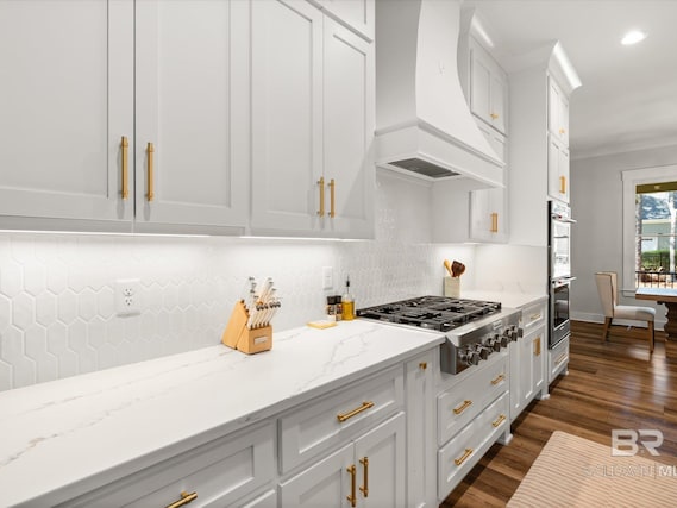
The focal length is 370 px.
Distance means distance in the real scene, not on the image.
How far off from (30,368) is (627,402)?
392 centimetres

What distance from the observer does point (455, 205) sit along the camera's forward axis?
2659 mm

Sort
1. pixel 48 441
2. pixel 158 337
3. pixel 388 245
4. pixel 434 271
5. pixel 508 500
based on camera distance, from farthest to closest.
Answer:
pixel 434 271, pixel 388 245, pixel 508 500, pixel 158 337, pixel 48 441

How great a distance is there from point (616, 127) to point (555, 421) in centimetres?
417

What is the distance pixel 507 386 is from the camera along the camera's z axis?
7.70 feet

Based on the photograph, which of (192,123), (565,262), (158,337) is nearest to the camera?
(192,123)

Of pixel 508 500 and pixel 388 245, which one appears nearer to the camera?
pixel 508 500

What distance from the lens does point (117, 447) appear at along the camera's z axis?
2.53ft

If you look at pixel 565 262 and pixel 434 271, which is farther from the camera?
pixel 565 262

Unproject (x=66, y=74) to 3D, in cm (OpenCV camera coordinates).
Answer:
(-65, -43, 91)

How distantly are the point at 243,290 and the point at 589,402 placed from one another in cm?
306

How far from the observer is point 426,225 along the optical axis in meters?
2.76

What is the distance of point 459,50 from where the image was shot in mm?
2657

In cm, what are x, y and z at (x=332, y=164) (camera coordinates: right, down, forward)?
(-2, -38, 157)

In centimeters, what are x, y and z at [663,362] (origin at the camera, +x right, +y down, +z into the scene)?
(358, 119, 400)

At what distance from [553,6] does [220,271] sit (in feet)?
8.95

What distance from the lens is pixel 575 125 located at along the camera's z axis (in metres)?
4.79

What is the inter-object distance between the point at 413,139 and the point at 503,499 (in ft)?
6.14

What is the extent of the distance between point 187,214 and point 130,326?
0.50 meters

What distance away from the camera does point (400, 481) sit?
57.6 inches

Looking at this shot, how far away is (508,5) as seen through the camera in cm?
245

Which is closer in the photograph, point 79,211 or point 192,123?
point 79,211

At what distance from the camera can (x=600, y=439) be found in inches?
97.3
